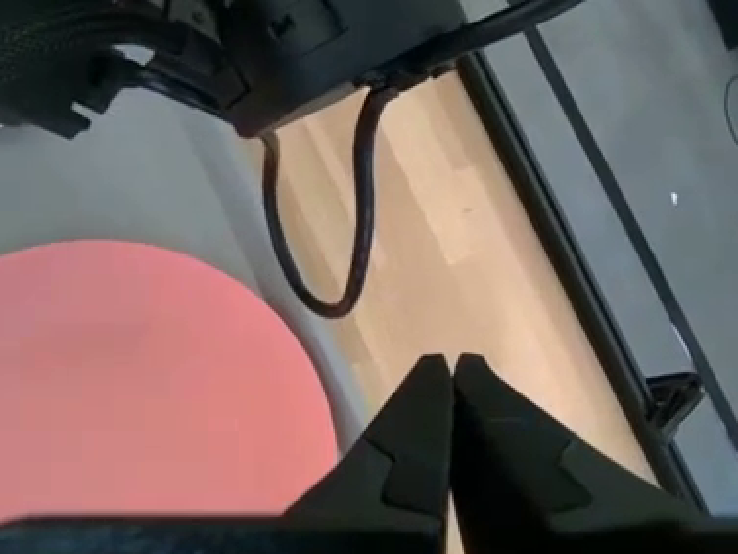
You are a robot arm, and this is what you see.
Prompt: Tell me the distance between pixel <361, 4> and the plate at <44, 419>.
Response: In the real scene, pixel <361, 4> and the plate at <44, 419> are separated by 10.8 in, point to point.

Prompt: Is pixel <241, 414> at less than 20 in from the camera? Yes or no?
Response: yes

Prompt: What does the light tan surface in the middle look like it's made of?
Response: Wood, or something wood-look

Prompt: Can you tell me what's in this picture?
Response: A close view from a gripper shows its dark fingers at the bottom, a round pink object on a grey surface at the left, a looped black cable hanging from dark equipment at the top, and a light wood-look surface behind.

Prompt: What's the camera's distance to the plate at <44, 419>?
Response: Relative to the camera, the plate at <44, 419> sits at a depth of 12.8 in.

